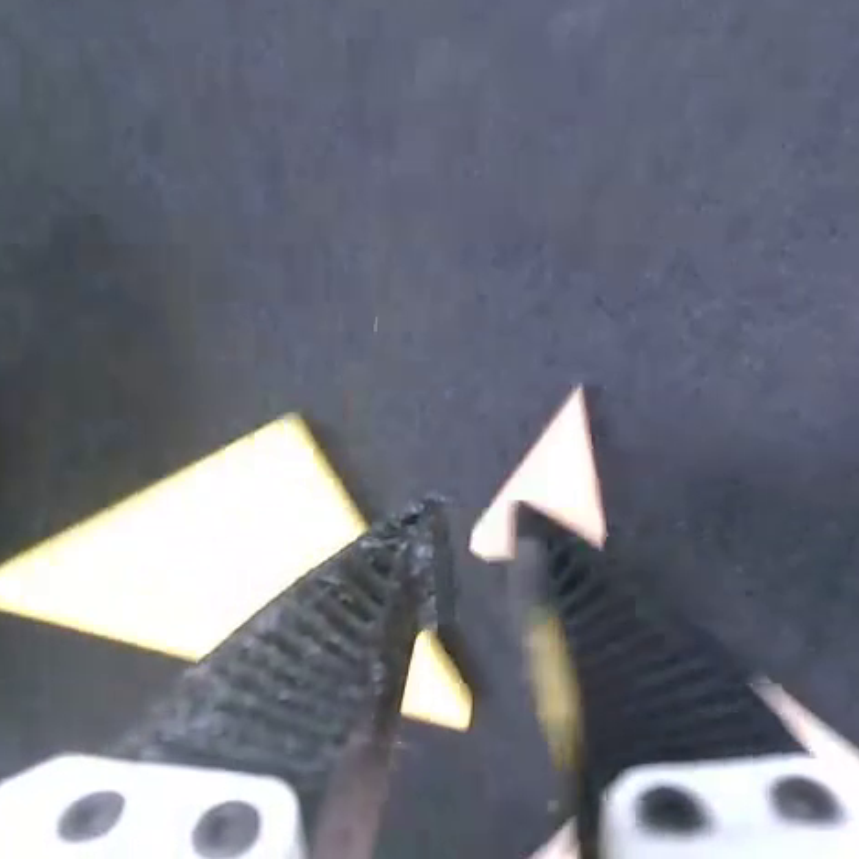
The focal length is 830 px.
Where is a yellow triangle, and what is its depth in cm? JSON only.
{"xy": [189, 548], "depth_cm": 16.9}
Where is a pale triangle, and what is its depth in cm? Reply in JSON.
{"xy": [555, 466], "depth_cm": 16.6}
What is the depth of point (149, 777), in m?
0.077
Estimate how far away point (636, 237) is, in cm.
15.7
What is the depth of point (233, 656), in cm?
9.5
